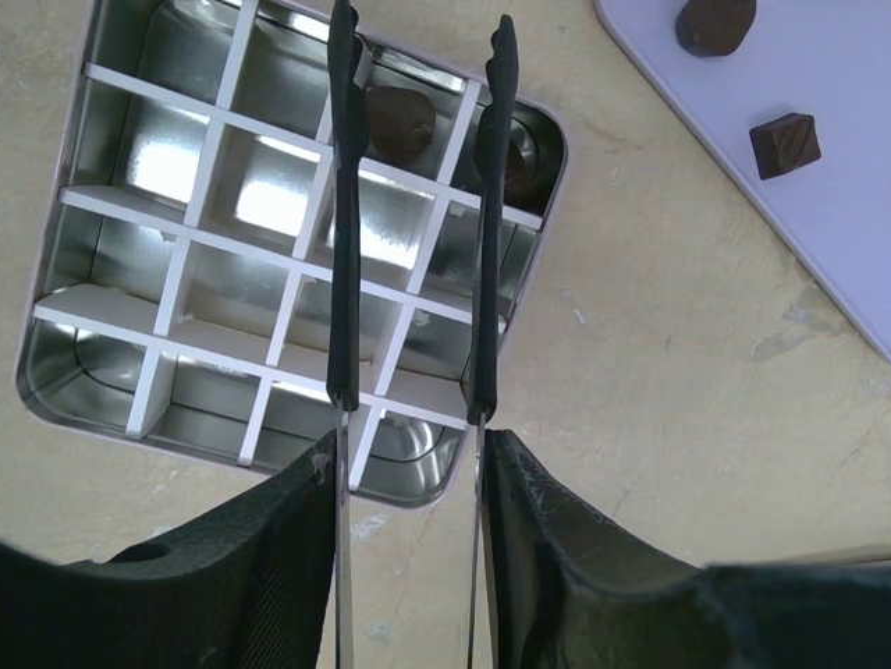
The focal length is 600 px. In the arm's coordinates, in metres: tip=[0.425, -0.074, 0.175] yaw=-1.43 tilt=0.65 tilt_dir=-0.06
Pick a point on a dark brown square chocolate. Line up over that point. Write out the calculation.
Dark brown square chocolate: at (785, 147)
Where the gripper would land: (400, 350)
Error right in the picture ≈ 0.192 m
Error up in the picture ≈ 0.090 m
Picture right, in the arm's axes = (cos(yaw), sin(yaw)) = (cos(-1.43), sin(-1.43)) = (0.140, -0.990)
Picture up, in the arm's axes = (-sin(yaw), cos(yaw)) = (0.990, 0.140)
Move = error right × picture right + error up × picture up = 0.192 × (0.140, -0.990) + 0.090 × (0.990, 0.140) = (0.116, -0.177) m
Target = tip + move = (0.425, -0.074) + (0.116, -0.177) = (0.541, -0.251) m
Distance to move = √(0.116² + (-0.177)²) = 0.212 m
Lined up before moving (within 0.02 m)? 0.212 ≥ 0.02, so no
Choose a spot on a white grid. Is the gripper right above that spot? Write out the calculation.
White grid: at (89, 307)
Where the gripper would land: (400, 350)
Error right in the picture ≈ -0.123 m
Error up in the picture ≈ 0.020 m
Picture right, in the arm's axes = (cos(yaw), sin(yaw)) = (cos(-1.43), sin(-1.43)) = (0.140, -0.990)
Picture up, in the arm's axes = (-sin(yaw), cos(yaw)) = (0.990, 0.140)
Move = error right × picture right + error up × picture up = -0.123 × (0.140, -0.990) + 0.020 × (0.990, 0.140) = (0.003, 0.125) m
Target = tip + move = (0.425, -0.074) + (0.003, 0.125) = (0.428, 0.051) m
Distance to move = √(0.003² + 0.125²) = 0.125 m
Lined up (within 0.02 m)? 0.125 ≥ 0.02, so no
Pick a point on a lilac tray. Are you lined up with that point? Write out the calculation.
Lilac tray: at (859, 63)
Where the gripper would land: (400, 350)
Error right in the picture ≈ 0.236 m
Error up in the picture ≈ 0.133 m
Picture right, in the arm's axes = (cos(yaw), sin(yaw)) = (cos(-1.43), sin(-1.43)) = (0.140, -0.990)
Picture up, in the arm's axes = (-sin(yaw), cos(yaw)) = (0.990, 0.140)
Move = error right × picture right + error up × picture up = 0.236 × (0.140, -0.990) + 0.133 × (0.990, 0.140) = (0.165, -0.215) m
Target = tip + move = (0.425, -0.074) + (0.165, -0.215) = (0.590, -0.289) m
Distance to move = √(0.165² + (-0.215)²) = 0.271 m
Lined up (within 0.02 m)? 0.271 ≥ 0.02, so no
